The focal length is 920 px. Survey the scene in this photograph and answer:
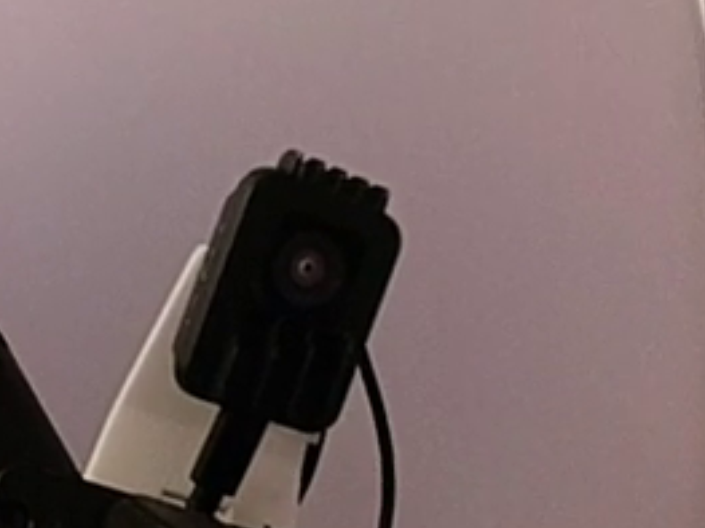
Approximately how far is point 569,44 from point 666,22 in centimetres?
10.6

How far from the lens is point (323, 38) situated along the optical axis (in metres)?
0.675

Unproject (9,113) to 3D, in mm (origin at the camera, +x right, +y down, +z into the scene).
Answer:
(-237, -108, 609)

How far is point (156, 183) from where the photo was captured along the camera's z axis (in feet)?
2.115

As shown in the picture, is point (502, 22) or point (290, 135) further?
point (502, 22)

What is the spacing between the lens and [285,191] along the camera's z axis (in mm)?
185

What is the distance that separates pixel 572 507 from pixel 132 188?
1.497ft

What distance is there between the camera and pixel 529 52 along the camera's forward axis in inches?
28.61

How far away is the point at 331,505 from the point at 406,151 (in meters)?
0.278

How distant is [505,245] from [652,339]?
17.2cm

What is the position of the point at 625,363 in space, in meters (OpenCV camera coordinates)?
(0.238, 0.083, 0.778)

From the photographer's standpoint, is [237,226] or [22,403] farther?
[22,403]

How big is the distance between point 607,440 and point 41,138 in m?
0.527

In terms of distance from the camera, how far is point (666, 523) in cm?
80.9

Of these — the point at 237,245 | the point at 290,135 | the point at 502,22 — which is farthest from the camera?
the point at 502,22

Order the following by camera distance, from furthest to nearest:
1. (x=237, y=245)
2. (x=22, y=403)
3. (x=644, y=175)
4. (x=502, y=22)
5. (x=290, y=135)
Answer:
(x=644, y=175) > (x=502, y=22) > (x=290, y=135) > (x=22, y=403) > (x=237, y=245)

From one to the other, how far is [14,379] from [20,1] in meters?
0.445

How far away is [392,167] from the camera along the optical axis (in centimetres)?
69.8

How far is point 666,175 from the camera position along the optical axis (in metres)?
0.777

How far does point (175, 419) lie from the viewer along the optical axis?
0.192 meters

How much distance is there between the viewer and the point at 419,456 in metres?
0.723

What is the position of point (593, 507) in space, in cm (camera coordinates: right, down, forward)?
(21.6, 21.2, 78.0)

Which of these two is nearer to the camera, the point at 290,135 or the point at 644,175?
the point at 290,135
